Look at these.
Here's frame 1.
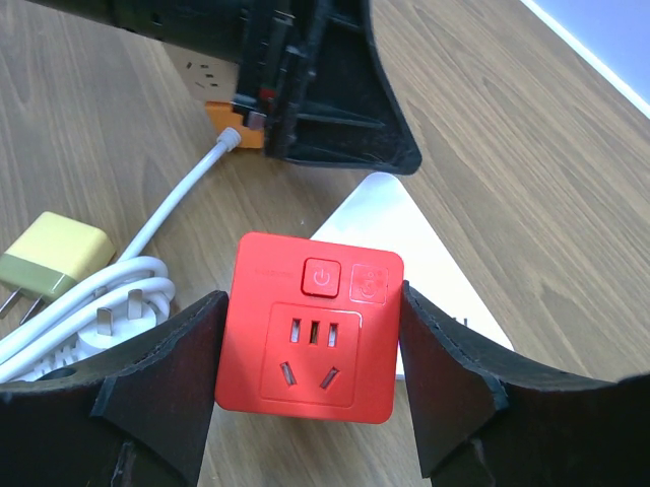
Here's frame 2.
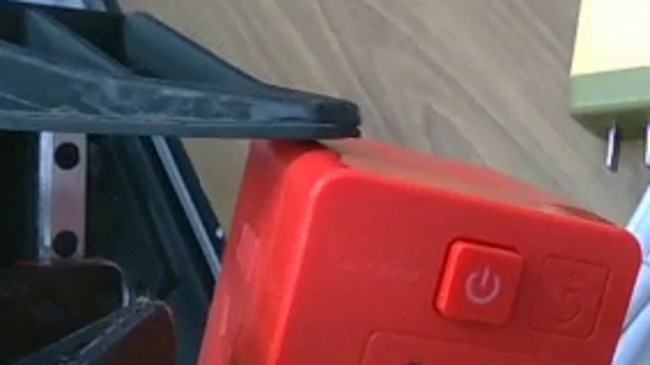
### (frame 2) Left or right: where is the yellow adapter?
right

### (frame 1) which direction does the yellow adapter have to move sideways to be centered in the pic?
right

